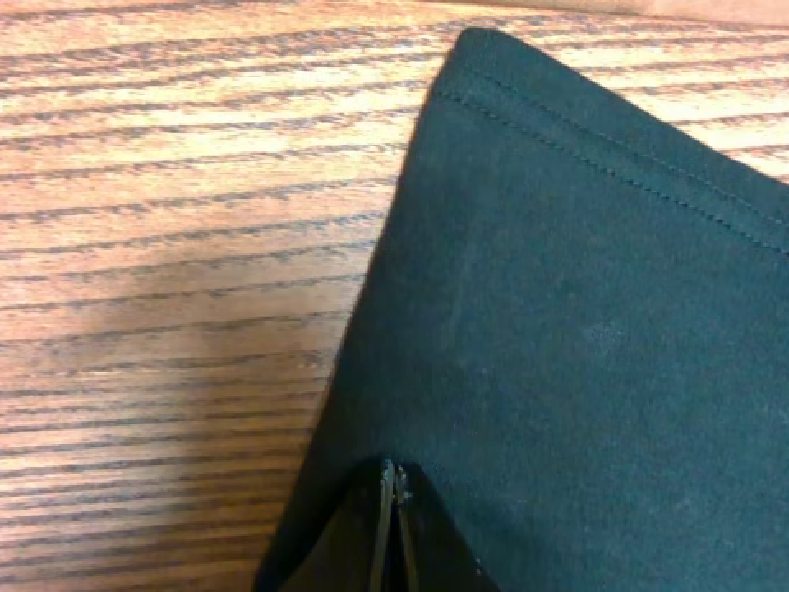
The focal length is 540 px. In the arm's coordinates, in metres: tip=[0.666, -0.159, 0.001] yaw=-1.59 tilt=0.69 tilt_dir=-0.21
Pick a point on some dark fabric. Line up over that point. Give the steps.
Dark fabric: at (628, 359)
Going straight down, the gripper lands at: (385, 482)
Error right in the picture ≈ 0.053 m
Error up in the picture ≈ 0.024 m
Picture right, in the arm's axes = (cos(yaw), sin(yaw)) = (cos(-1.59), sin(-1.59)) = (-0.019, -1.000)
Picture up, in the arm's axes = (-sin(yaw), cos(yaw)) = (1.000, -0.019)
Move = error right × picture right + error up × picture up = 0.053 × (-0.019, -1.000) + 0.024 × (1.000, -0.019) = (0.023, -0.053) m
Goal = tip + move = (0.666, -0.159) + (0.023, -0.053) = (0.689, -0.212) m
Length of the move = √(0.023² + (-0.053)²) = 0.058 m
Lined up before moving (within 0.02 m)? 0.058 ≥ 0.02, so no
